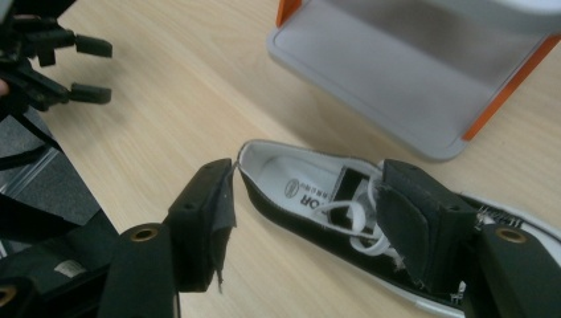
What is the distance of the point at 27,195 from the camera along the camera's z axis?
1.22 metres

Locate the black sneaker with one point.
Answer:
(318,212)

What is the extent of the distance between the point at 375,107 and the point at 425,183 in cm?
22.2

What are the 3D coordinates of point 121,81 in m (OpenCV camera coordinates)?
(-0.219, -0.108, 0.395)

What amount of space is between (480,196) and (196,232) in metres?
0.26

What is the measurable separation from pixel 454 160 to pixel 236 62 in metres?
0.26

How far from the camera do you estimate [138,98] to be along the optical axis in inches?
14.87

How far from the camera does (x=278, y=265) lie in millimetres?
269

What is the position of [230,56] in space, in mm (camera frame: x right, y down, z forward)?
(-61, -130, 361)

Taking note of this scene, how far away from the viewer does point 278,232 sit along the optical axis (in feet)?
0.91

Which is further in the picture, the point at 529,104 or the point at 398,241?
the point at 529,104

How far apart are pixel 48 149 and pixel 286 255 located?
143.0 centimetres

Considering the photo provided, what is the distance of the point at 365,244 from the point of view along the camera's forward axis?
199mm

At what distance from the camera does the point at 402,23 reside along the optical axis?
0.31 metres

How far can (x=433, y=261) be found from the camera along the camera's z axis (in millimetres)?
72

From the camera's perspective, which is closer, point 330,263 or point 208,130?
point 330,263

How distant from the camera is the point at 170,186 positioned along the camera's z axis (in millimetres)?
324
